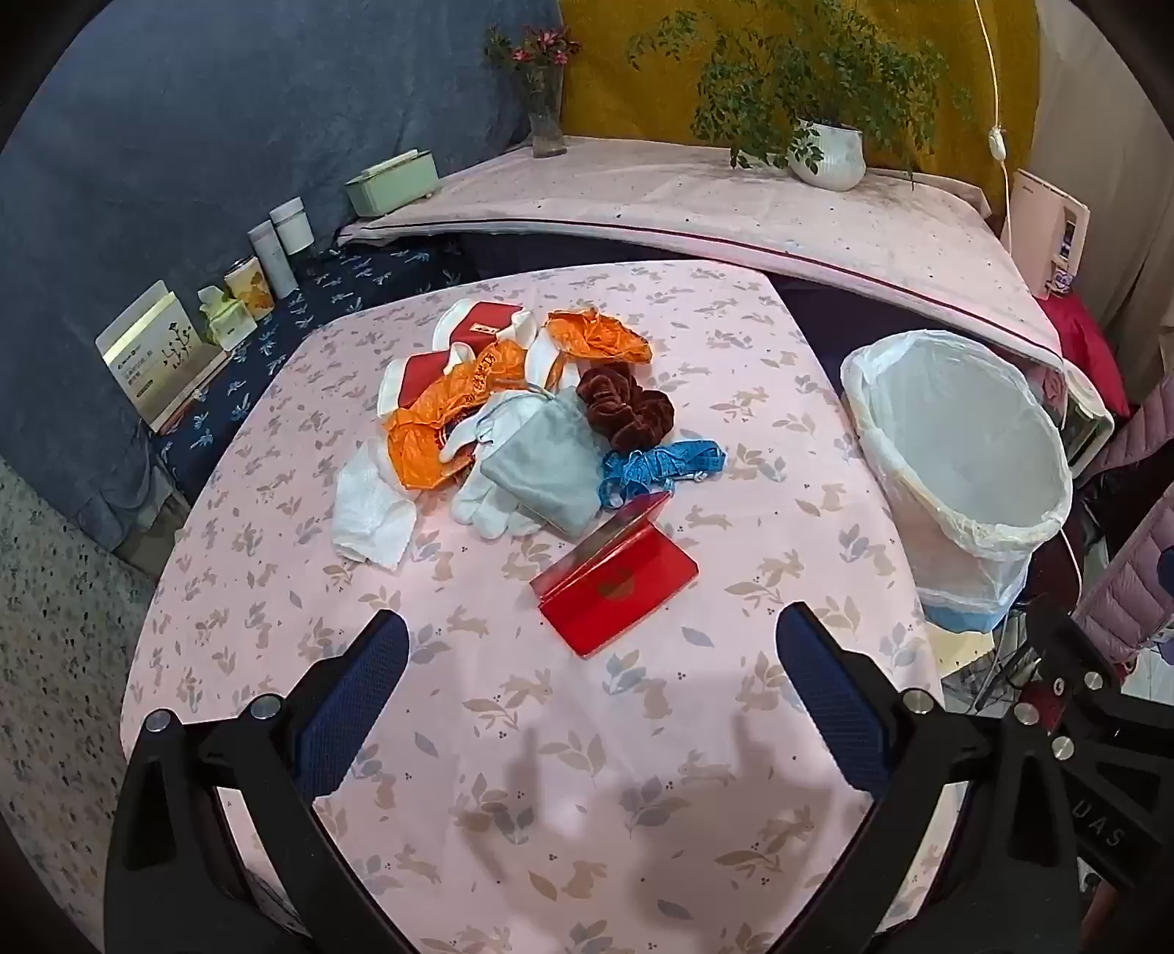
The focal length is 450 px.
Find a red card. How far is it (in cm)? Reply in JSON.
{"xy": [625, 568], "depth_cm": 26.9}
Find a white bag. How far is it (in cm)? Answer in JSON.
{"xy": [963, 452], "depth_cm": 39.1}
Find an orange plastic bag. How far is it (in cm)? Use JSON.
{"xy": [585, 332], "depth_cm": 33.8}
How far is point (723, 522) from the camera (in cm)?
28.2
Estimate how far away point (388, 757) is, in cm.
20.6
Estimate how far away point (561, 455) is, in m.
0.30
